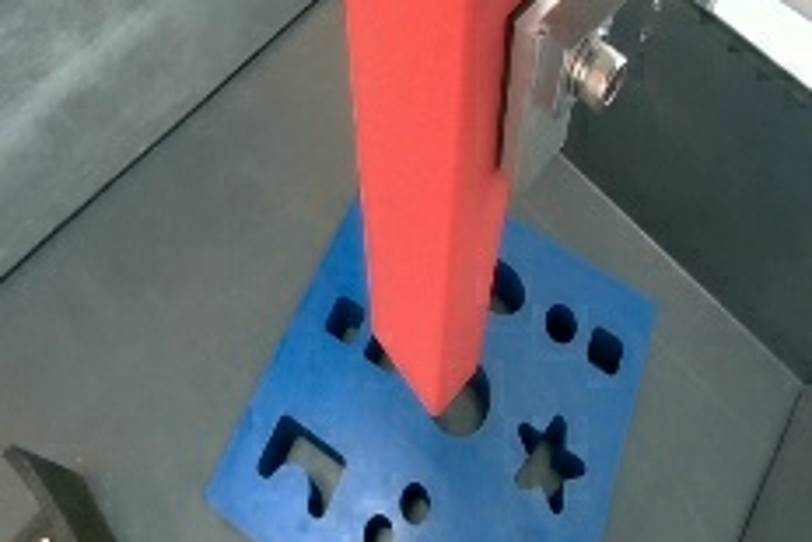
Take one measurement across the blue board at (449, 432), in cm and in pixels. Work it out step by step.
True size ≈ 22.8 cm
Endpoints: (281, 348), (607, 511)
Size in the image = √((607 − 281)² + (511 − 348)²) = 364 px
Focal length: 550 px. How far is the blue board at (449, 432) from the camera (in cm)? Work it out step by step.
Distance from the camera = focal length × true size / size in the image = 550 × 22.8 / 364 = 34.5 cm
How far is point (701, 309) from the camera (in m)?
0.445
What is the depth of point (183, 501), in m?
0.386
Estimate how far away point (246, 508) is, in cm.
33.8
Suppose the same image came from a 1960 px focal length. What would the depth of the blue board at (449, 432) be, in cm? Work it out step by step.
Distance from the camera = focal length × true size / size in the image = 1960 × 22.8 / 364 = 122.8 cm
